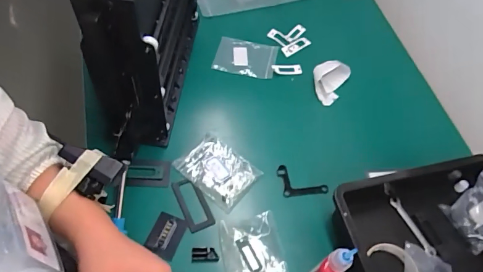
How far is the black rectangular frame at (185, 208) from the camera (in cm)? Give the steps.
Edges: (182, 179), (203, 229)
Real span: about 9.0 cm
Span in pixels = sqrt((203 - 182)^2 + (229 - 179)^2) = 54 px
Focal length: about 370 px
Depth = focal length * real span / span in pixels = 370 * 9.0 / 54 = 61.7 cm
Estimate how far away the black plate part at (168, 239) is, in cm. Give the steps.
Edges: (177, 217), (158, 255)
Real span: about 6.6 cm
Span in pixels = sqrt((177 - 158)^2 + (255 - 217)^2) = 42 px
Depth = focal length * real span / span in pixels = 370 * 6.6 / 42 = 58.1 cm
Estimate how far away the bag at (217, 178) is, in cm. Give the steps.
Edges: (193, 148), (245, 193)
Real span: about 12.1 cm
Span in pixels = sqrt((245 - 193)^2 + (193 - 148)^2) = 69 px
Depth = focal length * real span / span in pixels = 370 * 12.1 / 69 = 64.9 cm
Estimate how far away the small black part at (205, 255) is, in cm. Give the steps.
Edges: (191, 257), (219, 256)
Real span: about 4.3 cm
Span in pixels = sqrt((219 - 191)^2 + (257 - 256)^2) = 28 px
Depth = focal length * real span / span in pixels = 370 * 4.3 / 28 = 56.8 cm
